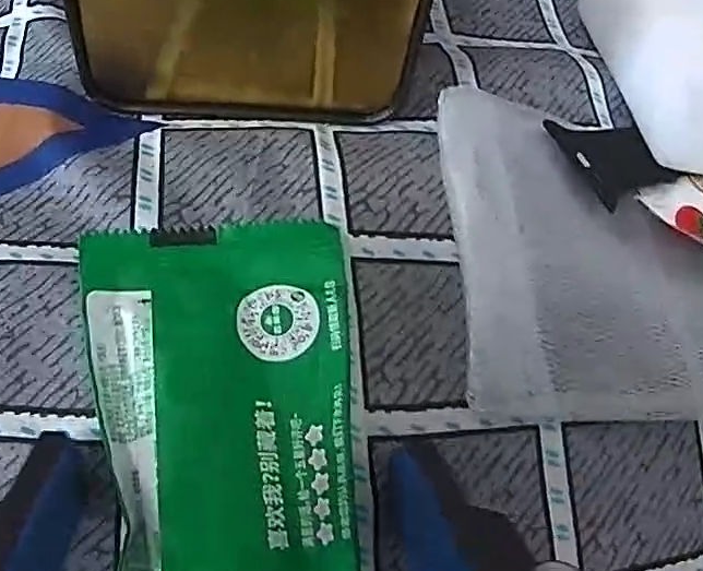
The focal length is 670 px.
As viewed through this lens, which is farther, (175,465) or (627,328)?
(627,328)

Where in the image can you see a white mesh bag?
[606,285]

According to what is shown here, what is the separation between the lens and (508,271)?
0.503 ft

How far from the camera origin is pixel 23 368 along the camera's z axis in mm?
121

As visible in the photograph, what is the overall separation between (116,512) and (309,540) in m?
0.036

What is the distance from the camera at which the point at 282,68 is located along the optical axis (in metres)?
0.153

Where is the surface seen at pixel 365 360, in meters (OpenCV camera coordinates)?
(0.003, 0.015, 0.136)

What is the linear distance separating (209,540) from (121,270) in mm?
57

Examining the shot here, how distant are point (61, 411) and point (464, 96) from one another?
130 mm

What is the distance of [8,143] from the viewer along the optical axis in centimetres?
14.7

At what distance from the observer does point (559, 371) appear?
0.143 meters

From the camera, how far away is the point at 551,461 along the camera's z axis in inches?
5.23

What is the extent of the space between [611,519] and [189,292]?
10.0 cm

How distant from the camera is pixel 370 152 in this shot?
0.534ft

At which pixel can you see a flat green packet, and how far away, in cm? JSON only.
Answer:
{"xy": [234, 503], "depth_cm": 11.2}

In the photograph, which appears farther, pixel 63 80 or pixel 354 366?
pixel 63 80

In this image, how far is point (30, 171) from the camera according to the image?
5.70 inches

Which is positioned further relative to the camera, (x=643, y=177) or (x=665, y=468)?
(x=643, y=177)

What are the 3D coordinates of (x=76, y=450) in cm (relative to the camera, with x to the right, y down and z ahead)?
(-4.6, 2.9, 10.6)
